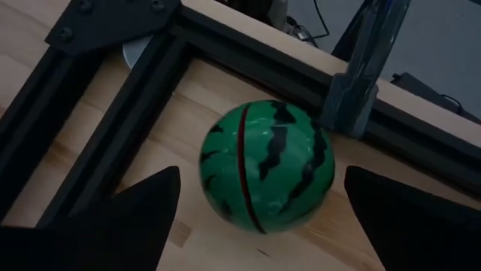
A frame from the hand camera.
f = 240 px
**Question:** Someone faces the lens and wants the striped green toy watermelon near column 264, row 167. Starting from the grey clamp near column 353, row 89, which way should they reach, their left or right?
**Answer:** right

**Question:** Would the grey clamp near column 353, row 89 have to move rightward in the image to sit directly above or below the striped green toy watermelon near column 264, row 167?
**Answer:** no

